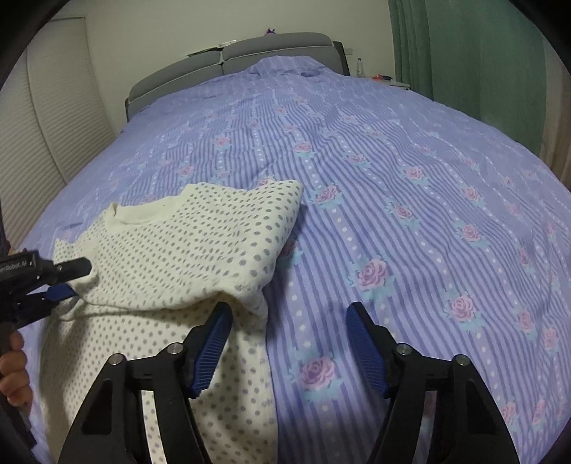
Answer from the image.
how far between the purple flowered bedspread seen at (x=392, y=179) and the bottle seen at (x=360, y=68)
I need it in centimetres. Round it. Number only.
198

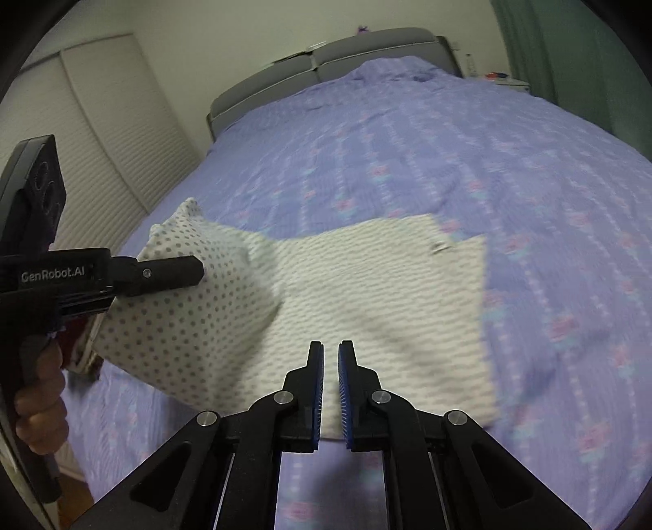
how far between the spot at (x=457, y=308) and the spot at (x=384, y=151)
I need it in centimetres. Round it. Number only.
27

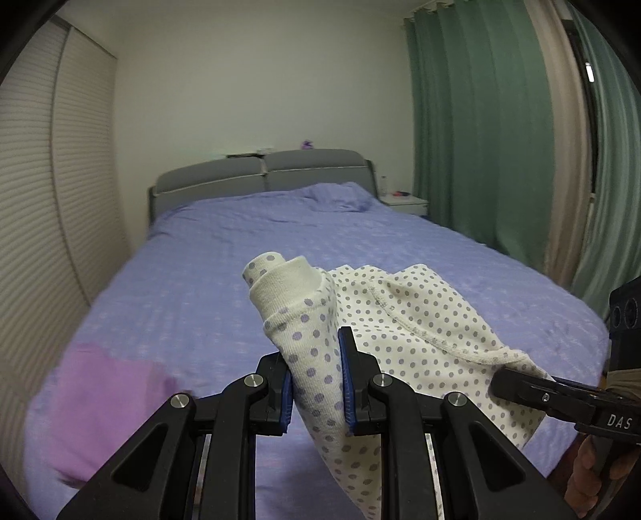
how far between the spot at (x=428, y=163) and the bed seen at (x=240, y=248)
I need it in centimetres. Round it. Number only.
188

